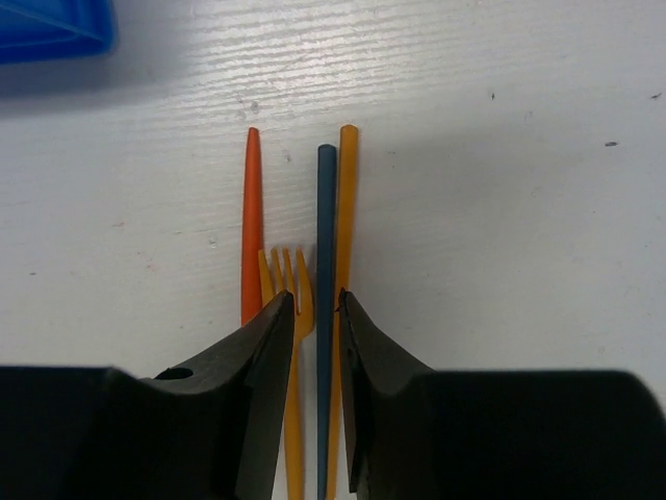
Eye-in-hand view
**Question:** Based on this photo, what's the distance between pixel [314, 204] and pixel [620, 34]? I need it in cm. Roughly is fine. Leave out the unit.
**Answer:** 13

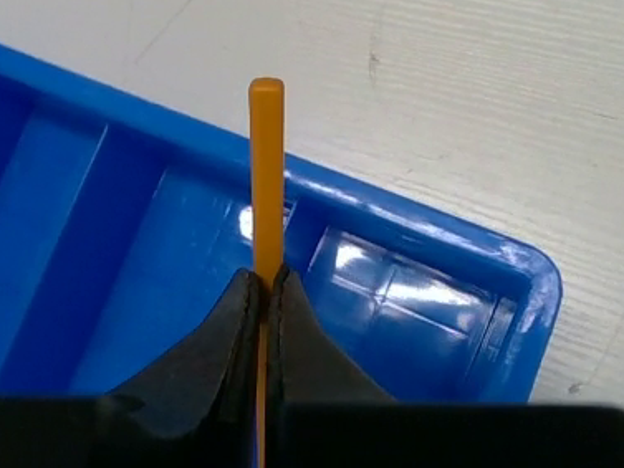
**Question:** Based on this photo, what's the distance between pixel [330, 197] and pixel [593, 323]? I need it in cm. Roughly is fine. Leave out the unit.
**Answer:** 13

